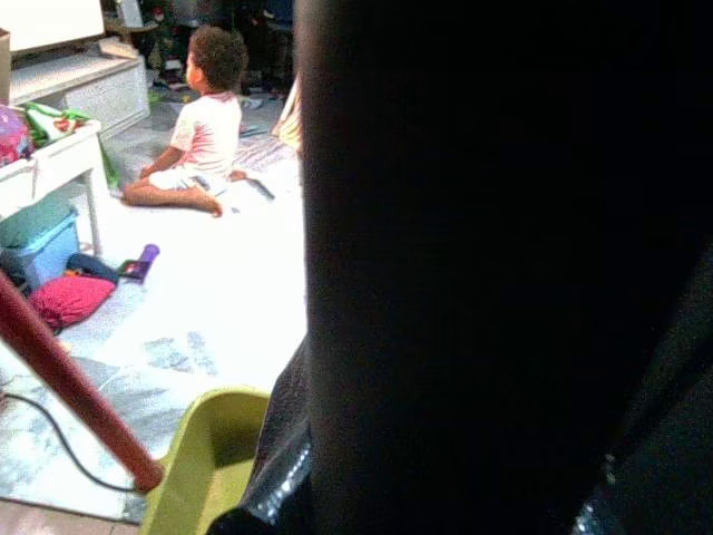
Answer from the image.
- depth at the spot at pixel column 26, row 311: 28.6cm
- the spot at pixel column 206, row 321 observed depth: 113.7cm
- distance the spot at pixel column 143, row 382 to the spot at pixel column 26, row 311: 76.4cm
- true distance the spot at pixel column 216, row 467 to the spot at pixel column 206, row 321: 61.3cm
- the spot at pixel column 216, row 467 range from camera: 56.9cm
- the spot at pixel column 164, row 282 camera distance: 123.3cm
